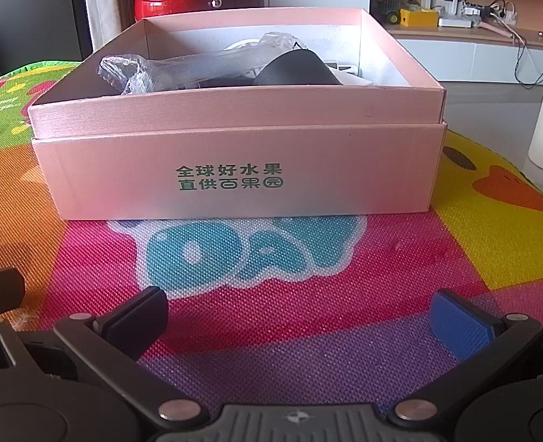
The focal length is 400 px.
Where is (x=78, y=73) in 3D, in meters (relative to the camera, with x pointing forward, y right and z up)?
(0.209, -0.117, 0.086)

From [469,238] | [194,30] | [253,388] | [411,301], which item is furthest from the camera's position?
[194,30]

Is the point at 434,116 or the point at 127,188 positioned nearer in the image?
the point at 434,116

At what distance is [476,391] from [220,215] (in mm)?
154

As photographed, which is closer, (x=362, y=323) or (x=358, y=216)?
(x=362, y=323)

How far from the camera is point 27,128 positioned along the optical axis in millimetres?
307

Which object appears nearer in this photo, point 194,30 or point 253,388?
point 253,388

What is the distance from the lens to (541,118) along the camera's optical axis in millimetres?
428

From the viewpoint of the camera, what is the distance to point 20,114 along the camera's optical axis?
333mm

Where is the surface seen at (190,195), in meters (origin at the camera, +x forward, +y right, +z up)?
(0.190, -0.039, 0.012)

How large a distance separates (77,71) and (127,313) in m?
0.174

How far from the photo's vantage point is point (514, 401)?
53 mm

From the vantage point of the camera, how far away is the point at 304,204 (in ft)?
0.634

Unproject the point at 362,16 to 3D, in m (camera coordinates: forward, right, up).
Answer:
(0.301, 0.075, 0.172)

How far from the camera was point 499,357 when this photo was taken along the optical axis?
6.7cm

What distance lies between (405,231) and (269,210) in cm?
6.7

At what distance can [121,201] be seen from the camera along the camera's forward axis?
0.631ft

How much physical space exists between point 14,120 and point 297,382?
0.352 meters

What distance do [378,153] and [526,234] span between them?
100 mm

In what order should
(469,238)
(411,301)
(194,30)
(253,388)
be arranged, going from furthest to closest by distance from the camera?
1. (194,30)
2. (469,238)
3. (411,301)
4. (253,388)

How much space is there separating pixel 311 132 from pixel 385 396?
0.360ft

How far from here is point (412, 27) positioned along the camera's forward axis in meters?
1.667

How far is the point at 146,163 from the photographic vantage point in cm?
17.8
